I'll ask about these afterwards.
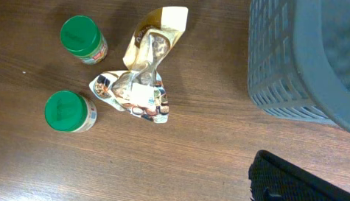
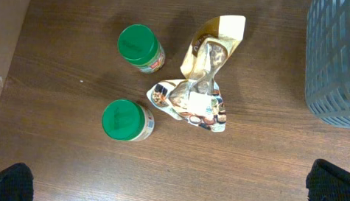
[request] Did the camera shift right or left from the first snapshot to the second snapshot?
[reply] left
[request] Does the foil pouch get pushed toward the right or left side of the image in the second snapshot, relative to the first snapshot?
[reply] right
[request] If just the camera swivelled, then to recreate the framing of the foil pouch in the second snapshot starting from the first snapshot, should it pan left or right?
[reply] left
